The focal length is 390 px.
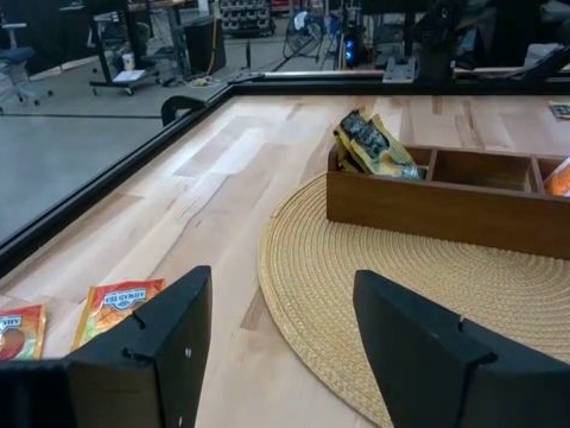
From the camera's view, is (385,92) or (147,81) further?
(147,81)

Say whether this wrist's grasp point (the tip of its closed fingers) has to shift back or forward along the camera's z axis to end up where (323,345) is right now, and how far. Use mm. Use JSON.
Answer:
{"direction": "forward", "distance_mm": 131}

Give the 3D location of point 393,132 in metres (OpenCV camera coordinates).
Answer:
(0.140, -0.106, 0.516)

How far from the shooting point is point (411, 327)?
0.260 feet

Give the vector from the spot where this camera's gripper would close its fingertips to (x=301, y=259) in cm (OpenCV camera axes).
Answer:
(1.1, 1.7, 20.3)

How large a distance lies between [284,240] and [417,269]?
0.356ft

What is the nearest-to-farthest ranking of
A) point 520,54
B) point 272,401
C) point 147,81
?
point 272,401
point 520,54
point 147,81

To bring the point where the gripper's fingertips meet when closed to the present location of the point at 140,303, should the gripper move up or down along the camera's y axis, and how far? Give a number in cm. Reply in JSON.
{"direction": "down", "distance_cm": 4.5}

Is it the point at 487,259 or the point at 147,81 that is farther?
the point at 147,81

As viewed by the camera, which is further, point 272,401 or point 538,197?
point 538,197

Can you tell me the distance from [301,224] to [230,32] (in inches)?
198.46

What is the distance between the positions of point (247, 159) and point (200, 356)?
403 millimetres

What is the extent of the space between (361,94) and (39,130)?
11.473 feet

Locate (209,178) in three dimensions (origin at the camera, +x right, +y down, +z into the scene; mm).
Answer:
(-88, -40, 439)

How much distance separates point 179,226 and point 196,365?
0.955ft

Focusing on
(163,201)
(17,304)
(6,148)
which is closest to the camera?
(17,304)

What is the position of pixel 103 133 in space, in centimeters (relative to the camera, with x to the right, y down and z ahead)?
(-147.2, -65.1, 300.5)

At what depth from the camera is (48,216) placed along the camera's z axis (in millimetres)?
357

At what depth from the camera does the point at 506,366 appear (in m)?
0.06

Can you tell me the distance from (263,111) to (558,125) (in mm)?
395

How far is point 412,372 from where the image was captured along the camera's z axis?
0.260 feet

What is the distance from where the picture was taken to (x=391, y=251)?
316mm

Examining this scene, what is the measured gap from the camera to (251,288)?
0.29m

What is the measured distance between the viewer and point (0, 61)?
327.8 centimetres

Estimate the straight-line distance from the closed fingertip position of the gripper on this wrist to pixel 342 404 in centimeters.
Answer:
13.1

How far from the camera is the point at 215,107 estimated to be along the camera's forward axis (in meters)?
0.66

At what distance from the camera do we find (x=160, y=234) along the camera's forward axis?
352 mm
